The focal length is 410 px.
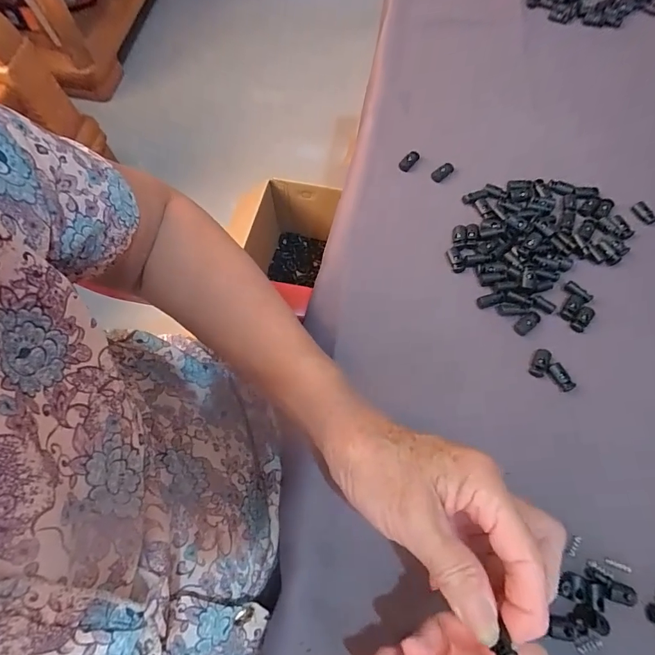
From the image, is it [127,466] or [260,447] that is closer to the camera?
[127,466]

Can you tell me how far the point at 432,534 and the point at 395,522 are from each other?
0.018m

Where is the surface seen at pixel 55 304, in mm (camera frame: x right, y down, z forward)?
(-120, -10, 181)

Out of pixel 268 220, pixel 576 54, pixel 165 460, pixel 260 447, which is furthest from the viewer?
pixel 268 220

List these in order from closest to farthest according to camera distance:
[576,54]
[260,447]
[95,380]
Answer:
[95,380]
[260,447]
[576,54]

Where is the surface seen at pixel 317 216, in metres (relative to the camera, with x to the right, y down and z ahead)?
(-0.021, -0.239, 0.886)

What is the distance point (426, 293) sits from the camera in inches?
16.28

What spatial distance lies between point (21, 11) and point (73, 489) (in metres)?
1.368

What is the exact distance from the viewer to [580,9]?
47.2 centimetres

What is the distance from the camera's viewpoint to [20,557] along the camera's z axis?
5.93 inches

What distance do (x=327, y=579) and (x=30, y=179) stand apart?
273 millimetres

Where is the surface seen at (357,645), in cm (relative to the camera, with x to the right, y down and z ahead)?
(1.8, 19.0, 24.5)

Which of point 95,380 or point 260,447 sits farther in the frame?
point 260,447

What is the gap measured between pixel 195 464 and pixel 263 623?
10.9 centimetres

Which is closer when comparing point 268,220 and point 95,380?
point 95,380

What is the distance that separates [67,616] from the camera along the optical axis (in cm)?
15.7

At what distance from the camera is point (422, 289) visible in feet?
1.344

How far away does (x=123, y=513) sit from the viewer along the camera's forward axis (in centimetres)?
18.9

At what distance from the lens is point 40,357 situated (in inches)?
6.93

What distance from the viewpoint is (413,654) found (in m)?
0.200

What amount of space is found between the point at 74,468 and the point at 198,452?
0.104 meters

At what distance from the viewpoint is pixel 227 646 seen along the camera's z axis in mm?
248

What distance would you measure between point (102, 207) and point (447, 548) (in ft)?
0.840
